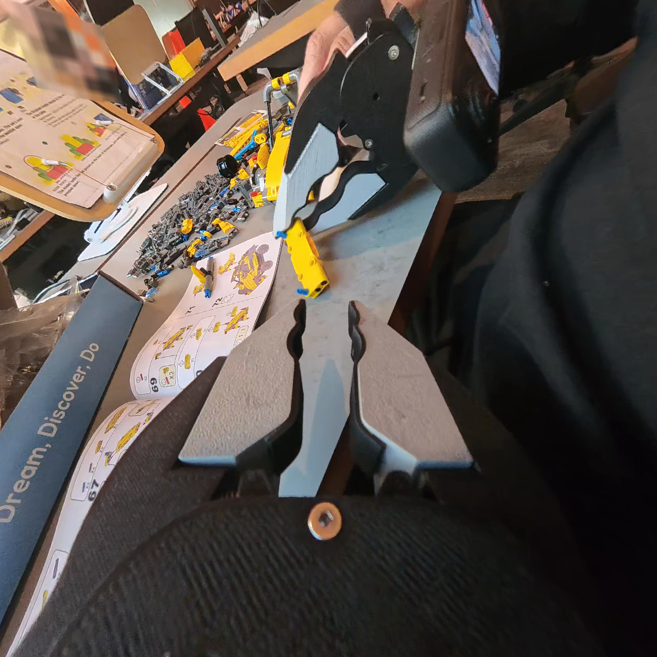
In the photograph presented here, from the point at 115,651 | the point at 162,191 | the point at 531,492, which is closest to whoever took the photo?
the point at 115,651

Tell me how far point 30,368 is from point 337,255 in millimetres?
313

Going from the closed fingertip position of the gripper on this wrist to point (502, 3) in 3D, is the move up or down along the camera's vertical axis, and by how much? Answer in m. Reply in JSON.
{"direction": "up", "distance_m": 0.209}

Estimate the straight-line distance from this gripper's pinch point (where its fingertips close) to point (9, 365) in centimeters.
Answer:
32.0

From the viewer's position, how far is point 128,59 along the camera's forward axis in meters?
1.51

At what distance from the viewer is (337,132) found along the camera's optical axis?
18.7 centimetres

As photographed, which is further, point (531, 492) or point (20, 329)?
point (20, 329)

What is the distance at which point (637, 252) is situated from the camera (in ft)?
0.33

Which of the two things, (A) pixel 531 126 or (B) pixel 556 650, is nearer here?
(B) pixel 556 650

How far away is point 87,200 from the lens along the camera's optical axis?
1.464ft

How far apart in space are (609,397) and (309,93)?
0.682 feet

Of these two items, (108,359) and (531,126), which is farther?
(531,126)

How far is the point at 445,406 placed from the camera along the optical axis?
0.08m

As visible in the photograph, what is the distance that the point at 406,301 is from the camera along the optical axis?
19.2 cm

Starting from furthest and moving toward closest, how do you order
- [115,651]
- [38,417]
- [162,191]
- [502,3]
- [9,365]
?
1. [162,191]
2. [9,365]
3. [38,417]
4. [502,3]
5. [115,651]

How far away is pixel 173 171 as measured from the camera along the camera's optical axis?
0.68 meters

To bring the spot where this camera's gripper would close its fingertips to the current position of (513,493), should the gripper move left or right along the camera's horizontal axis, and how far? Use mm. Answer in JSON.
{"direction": "right", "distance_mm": 39}

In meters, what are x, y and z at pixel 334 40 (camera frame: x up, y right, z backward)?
(0.181, 0.004, -0.173)

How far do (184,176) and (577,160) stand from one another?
0.69 metres

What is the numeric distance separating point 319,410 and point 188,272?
0.27 m

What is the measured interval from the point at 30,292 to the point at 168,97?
1.35 m

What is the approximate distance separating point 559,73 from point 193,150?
1364 millimetres

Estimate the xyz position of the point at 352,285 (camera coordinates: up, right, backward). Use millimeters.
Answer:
(33, 18, -208)

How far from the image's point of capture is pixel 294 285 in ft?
0.78

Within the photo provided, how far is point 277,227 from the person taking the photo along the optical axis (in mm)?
239

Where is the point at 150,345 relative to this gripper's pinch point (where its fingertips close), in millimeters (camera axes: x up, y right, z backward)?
(-31, -164, -101)

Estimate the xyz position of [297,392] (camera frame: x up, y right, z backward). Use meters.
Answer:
(-0.019, -0.009, -0.081)
